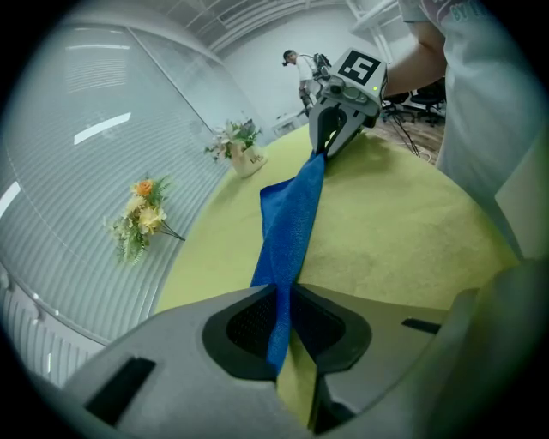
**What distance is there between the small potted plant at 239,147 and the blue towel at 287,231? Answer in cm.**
Approximately 33.7 cm

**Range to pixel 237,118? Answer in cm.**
Approximately 118.7 cm

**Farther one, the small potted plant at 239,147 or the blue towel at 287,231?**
The small potted plant

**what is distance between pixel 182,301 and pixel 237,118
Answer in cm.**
Approximately 164.3 cm

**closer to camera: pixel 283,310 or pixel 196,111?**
Pixel 283,310

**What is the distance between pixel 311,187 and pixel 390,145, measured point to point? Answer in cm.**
Approximately 17.1 cm

